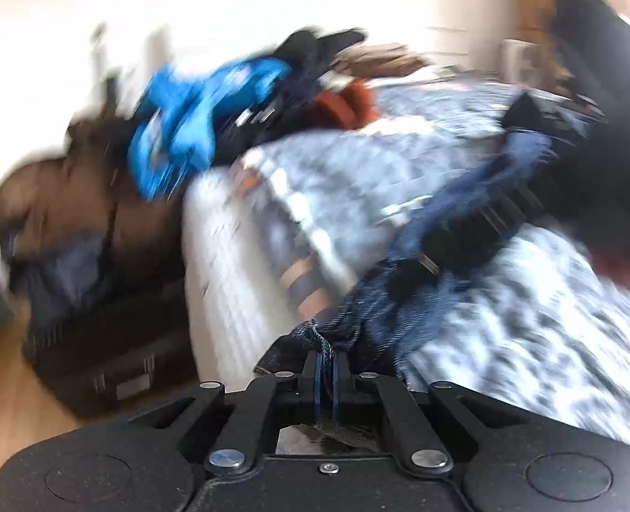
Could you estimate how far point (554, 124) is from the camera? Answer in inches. 17.9
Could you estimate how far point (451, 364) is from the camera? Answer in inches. 7.5
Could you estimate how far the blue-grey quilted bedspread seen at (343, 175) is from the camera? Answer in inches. 18.2
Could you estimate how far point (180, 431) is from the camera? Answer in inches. 2.6
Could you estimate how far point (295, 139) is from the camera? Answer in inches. 26.8
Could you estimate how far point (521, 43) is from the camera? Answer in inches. 61.1
